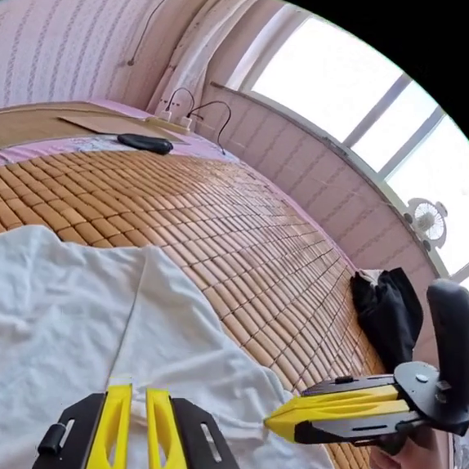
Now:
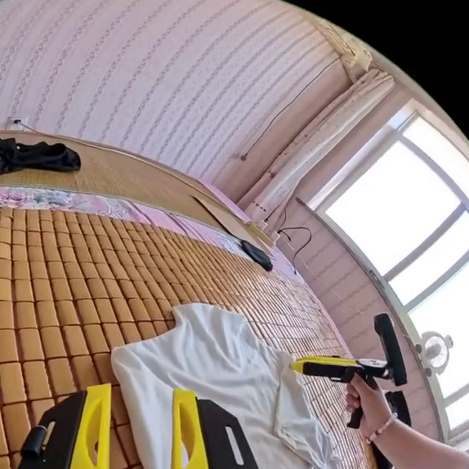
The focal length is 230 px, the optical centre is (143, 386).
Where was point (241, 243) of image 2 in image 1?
[117, 137]
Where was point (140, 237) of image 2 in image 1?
out of view
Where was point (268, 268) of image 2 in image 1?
[162, 151]
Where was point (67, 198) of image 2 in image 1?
out of view
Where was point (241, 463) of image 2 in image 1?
on the gripper
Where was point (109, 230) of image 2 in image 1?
out of view
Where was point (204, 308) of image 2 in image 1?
out of view
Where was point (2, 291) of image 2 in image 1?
out of view
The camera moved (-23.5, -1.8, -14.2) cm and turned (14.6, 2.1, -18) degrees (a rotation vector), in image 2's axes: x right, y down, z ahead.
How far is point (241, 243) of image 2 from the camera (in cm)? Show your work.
Same point in image 1: (117, 137)
Lens distortion: too large to triangulate
Depth by eye: about 66.7 cm
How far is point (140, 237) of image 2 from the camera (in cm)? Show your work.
Same point in image 1: out of view, so can't triangulate
Depth by eye: about 37.1 cm
